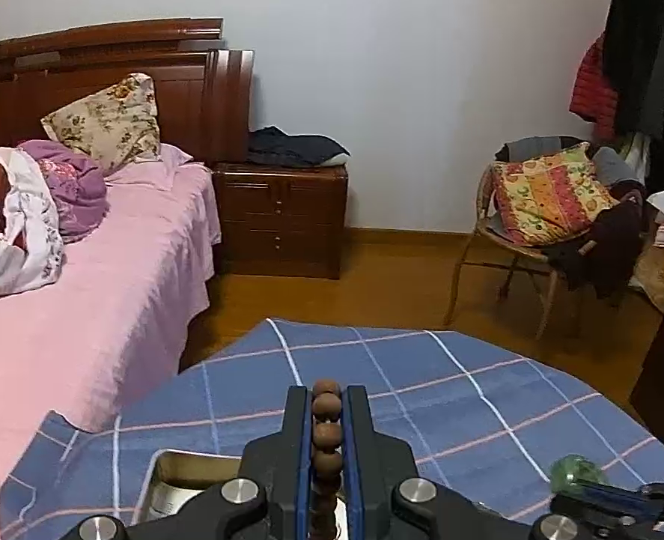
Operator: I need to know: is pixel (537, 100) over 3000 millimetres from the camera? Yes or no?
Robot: No
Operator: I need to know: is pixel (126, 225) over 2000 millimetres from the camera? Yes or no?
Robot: No
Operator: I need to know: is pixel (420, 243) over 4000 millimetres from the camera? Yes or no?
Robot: No
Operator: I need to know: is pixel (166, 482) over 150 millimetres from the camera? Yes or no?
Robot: Yes
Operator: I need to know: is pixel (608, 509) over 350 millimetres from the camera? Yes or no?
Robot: No
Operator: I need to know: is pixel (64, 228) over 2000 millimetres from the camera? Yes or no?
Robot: No
